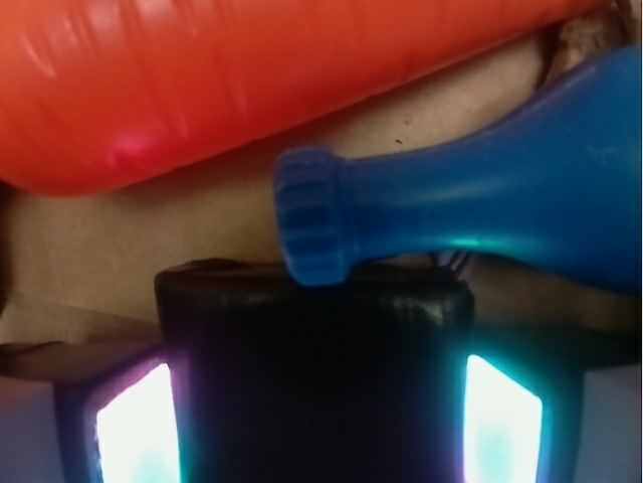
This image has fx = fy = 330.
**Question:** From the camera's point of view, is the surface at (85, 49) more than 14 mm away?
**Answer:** Yes.

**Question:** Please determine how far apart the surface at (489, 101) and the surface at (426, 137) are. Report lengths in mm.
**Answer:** 12

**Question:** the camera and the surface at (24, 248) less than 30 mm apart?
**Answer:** No.

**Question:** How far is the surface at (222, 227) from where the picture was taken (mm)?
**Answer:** 61

